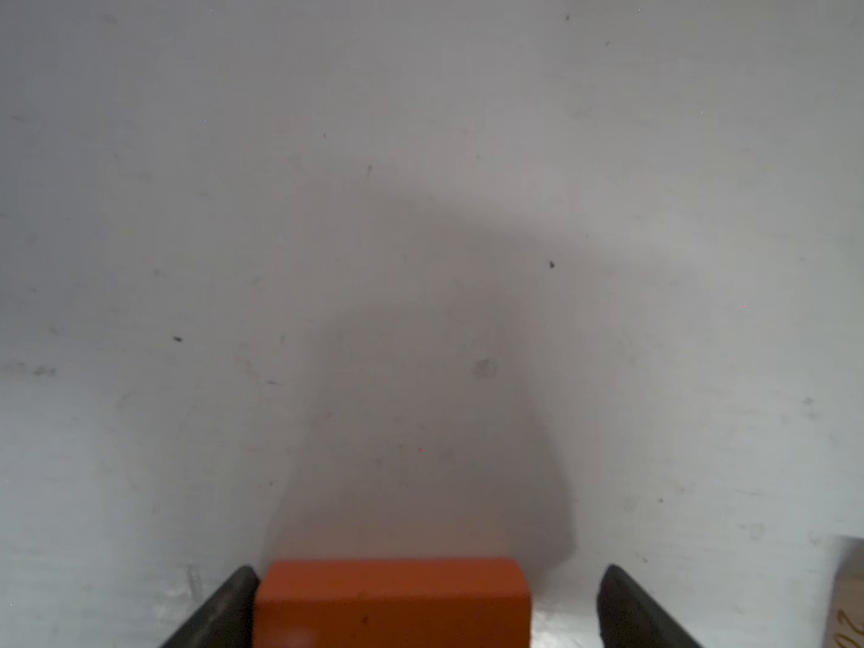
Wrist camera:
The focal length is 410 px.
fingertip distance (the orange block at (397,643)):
1.2 centimetres
